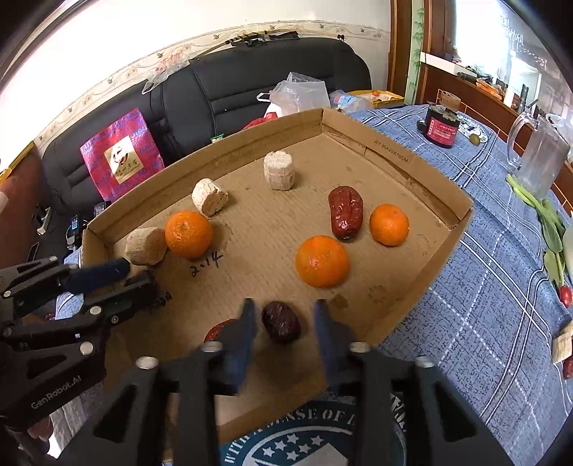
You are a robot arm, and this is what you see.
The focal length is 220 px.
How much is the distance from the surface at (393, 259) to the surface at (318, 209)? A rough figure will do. 7 cm
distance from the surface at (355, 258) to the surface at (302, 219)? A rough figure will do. 5 cm
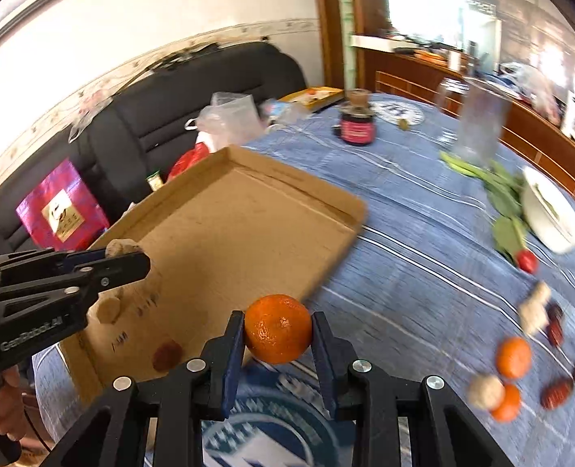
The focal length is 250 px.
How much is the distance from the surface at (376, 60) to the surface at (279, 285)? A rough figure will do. 114 cm
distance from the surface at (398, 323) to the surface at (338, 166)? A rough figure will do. 22 cm
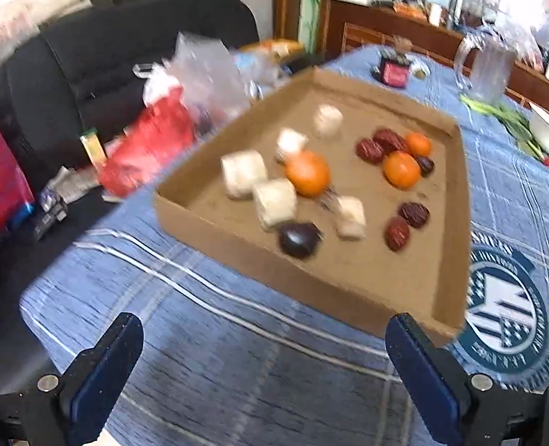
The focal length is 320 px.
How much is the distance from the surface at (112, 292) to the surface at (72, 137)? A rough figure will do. 83 cm
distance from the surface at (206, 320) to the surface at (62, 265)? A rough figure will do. 12 cm
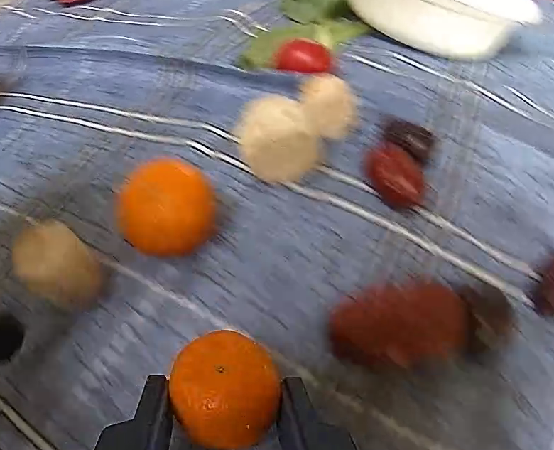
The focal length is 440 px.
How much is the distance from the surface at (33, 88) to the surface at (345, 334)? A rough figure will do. 27 cm
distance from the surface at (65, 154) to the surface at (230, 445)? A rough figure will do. 18 cm
